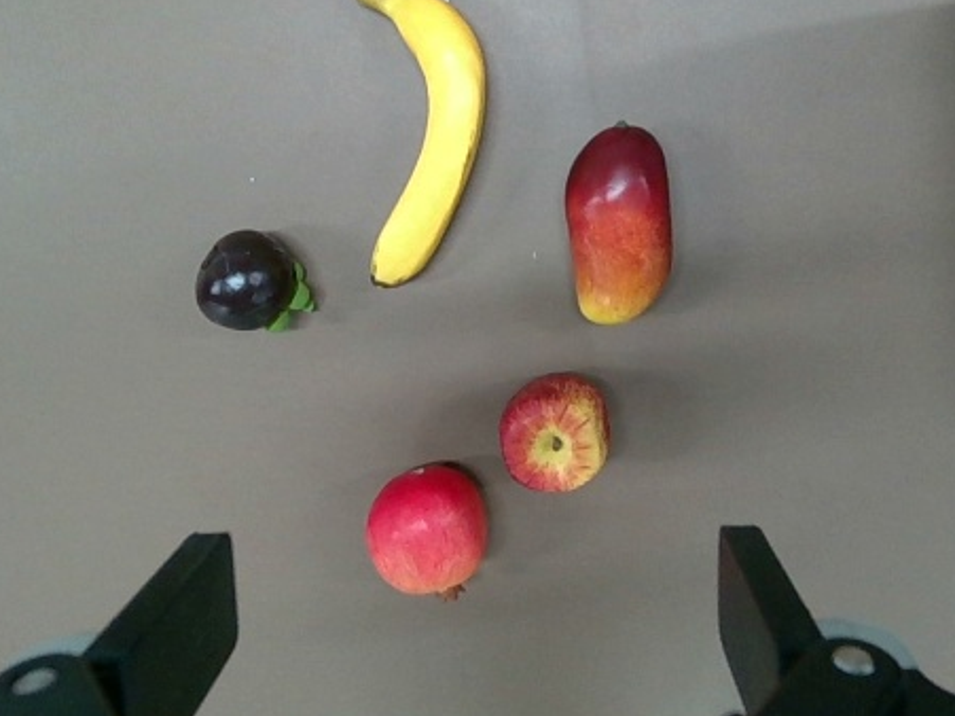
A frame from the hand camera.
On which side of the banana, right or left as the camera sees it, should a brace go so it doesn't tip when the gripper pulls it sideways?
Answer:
right
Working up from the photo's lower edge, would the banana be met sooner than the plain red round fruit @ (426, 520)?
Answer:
no
